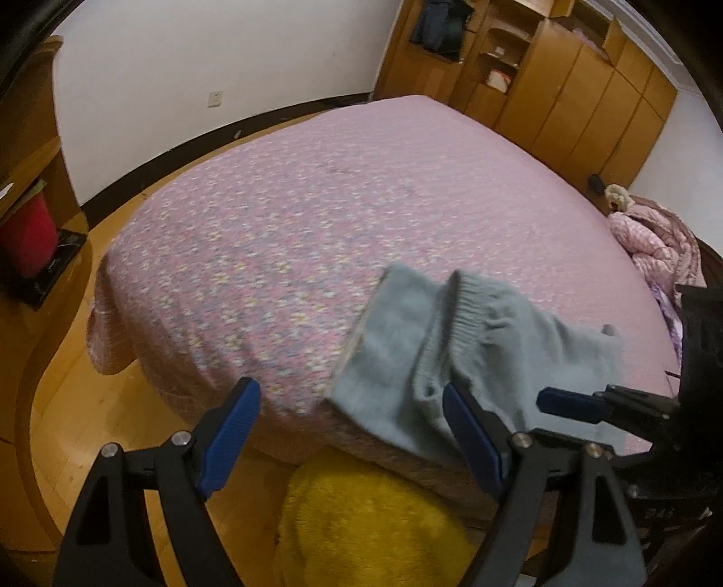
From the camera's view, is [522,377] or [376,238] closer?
[522,377]

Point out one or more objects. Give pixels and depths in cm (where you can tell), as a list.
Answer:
- pink quilted jacket [655, 244]
- yellow fuzzy garment [371, 524]: 15.4 cm
- ribbed waistband [466, 312]: 20.3 cm
- pink flowered bed [316, 226]: 24.4 cm

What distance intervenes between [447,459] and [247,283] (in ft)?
0.607

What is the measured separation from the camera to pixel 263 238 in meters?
0.221

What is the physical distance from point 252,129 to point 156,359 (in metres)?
1.590

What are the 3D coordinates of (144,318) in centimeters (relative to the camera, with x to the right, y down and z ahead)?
(-17.6, 0.9, 18.6)

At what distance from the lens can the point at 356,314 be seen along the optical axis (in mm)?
199

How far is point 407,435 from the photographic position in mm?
158

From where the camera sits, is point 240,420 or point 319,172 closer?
point 240,420

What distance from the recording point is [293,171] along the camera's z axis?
29.3cm

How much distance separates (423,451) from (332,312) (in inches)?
4.42

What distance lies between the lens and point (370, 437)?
16.6cm

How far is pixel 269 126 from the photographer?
4.580 ft

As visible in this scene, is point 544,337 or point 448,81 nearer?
point 544,337

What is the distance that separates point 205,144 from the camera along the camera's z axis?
107.5cm

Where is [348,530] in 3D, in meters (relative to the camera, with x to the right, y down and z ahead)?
(-0.005, 0.161, 0.153)

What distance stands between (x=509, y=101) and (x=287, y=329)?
2.927 meters

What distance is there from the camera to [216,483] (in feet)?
0.207
